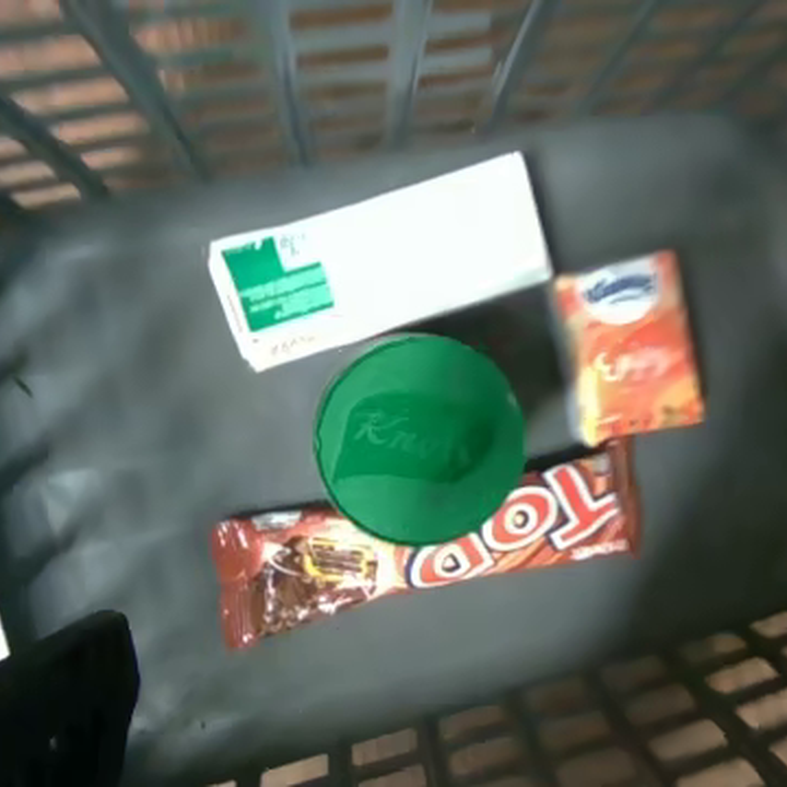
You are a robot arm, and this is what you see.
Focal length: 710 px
> How distant is the green label located at (283, 291) from the round green lid located at (416, 438)?
About 93 mm.
> Would the orange packet located at (628, 346) make it through a 100 mm-wide passage?
Yes.
> Not the length, the width: how wide is the round green lid located at (416, 438)?
About 63 mm.
